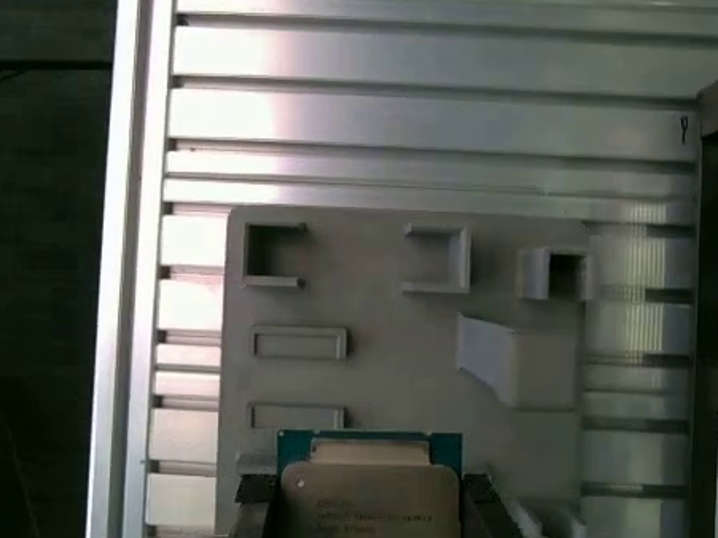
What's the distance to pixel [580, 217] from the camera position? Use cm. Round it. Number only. 39
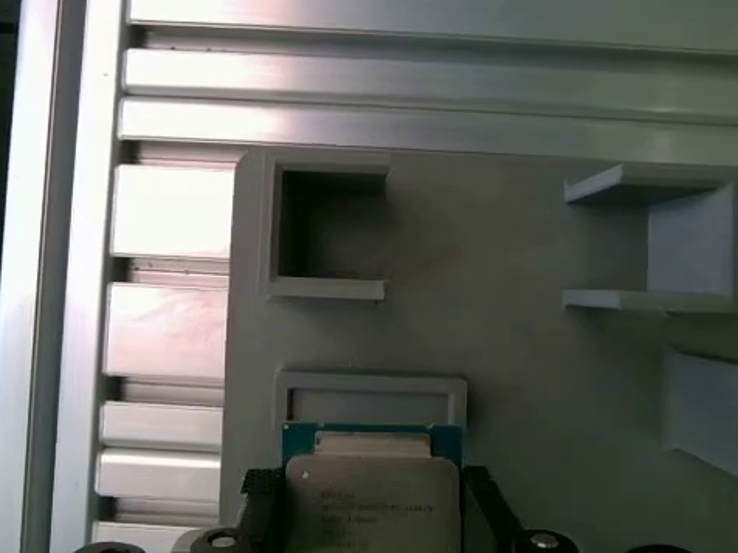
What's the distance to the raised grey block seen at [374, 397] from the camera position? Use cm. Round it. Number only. 19
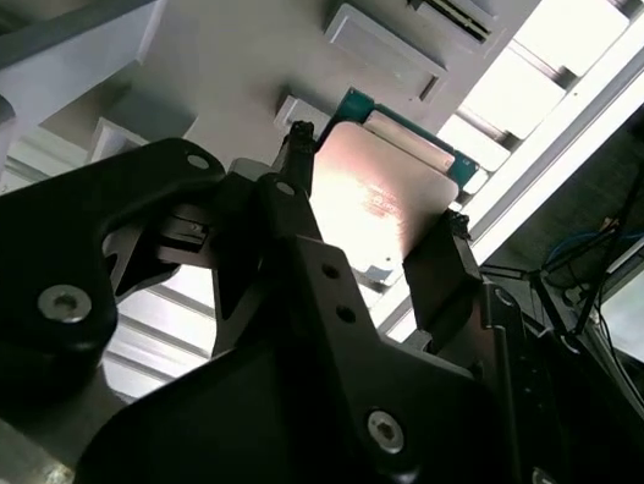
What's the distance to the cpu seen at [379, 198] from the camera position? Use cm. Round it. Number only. 14
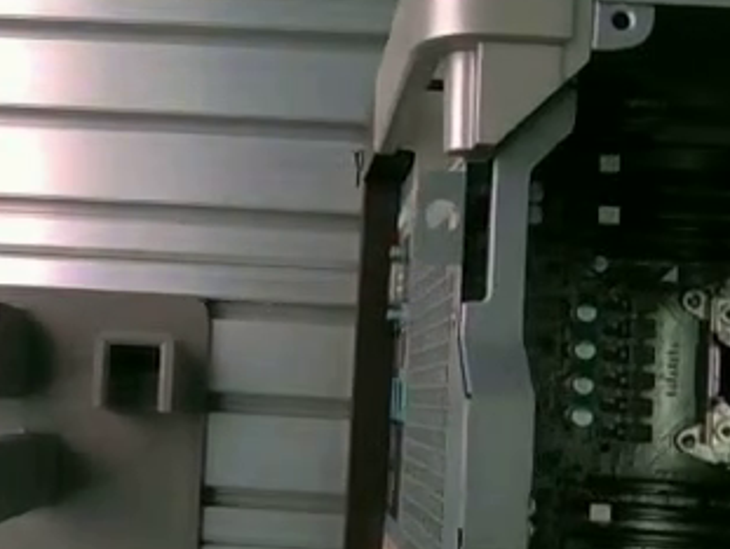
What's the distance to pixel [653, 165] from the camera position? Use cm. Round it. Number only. 39
